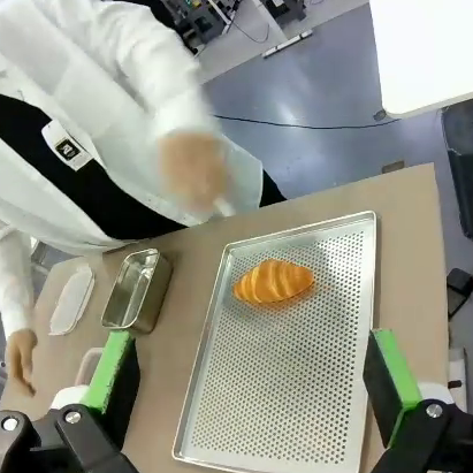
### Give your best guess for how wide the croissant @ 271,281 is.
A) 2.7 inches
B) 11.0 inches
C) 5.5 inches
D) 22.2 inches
A

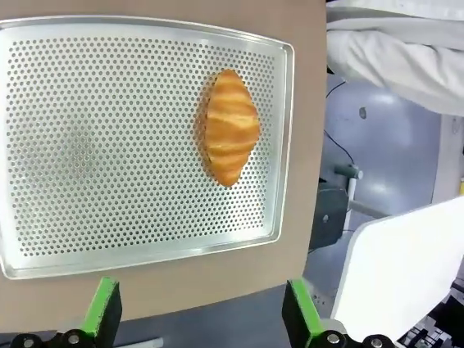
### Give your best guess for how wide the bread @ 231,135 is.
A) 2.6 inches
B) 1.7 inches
A

